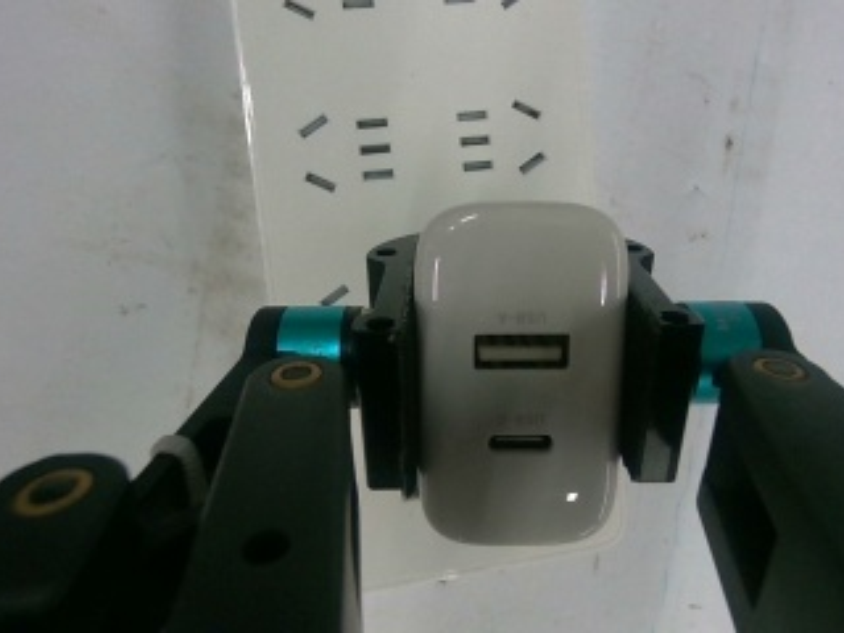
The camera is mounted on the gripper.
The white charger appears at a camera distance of 9 centimeters.
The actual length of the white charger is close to 6 centimeters.
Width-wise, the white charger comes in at 3 centimeters.
